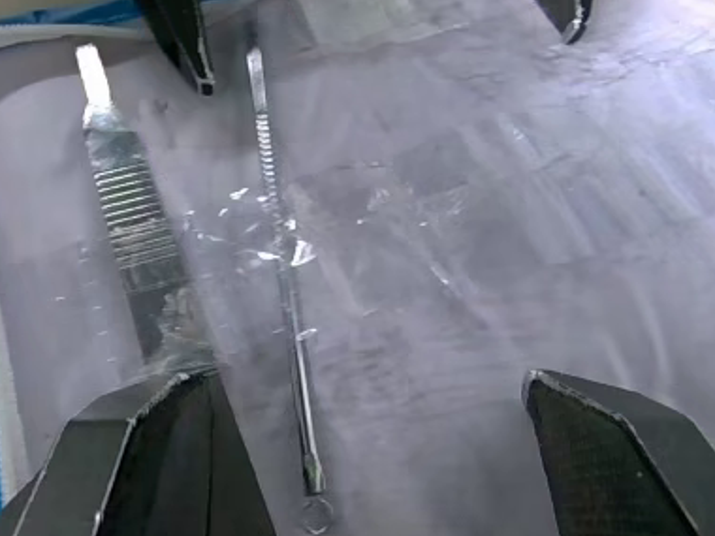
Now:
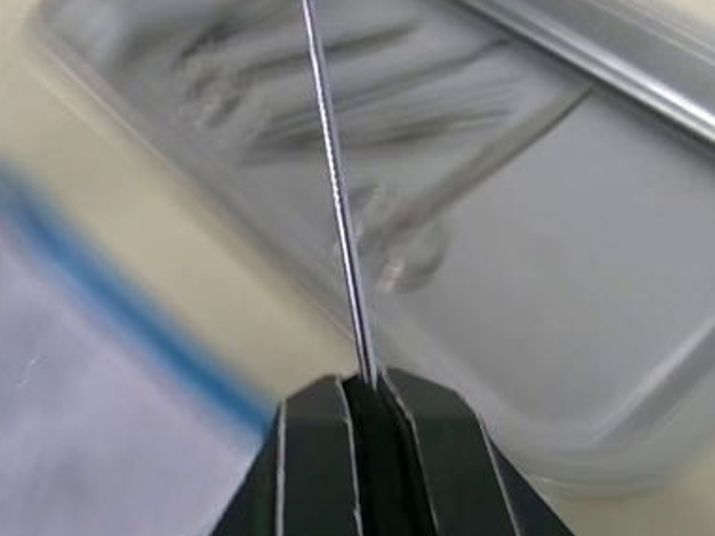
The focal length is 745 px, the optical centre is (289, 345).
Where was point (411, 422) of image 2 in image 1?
on the gripper
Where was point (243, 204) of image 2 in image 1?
out of view
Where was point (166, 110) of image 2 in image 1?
out of view
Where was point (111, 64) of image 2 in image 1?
out of view
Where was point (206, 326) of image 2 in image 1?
out of view
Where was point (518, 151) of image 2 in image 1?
out of view
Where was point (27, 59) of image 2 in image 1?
out of view
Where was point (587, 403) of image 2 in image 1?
out of view
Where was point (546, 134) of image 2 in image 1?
out of view
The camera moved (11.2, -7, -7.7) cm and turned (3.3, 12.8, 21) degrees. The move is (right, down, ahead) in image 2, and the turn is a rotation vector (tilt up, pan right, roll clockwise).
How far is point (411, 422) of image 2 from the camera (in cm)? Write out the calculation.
In image 1: it moves with the camera, so can't triangulate
Estimated depth ~ 7.4 cm
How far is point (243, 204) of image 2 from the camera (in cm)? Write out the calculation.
In image 1: out of view, so can't triangulate
Estimated depth ~ 26.6 cm
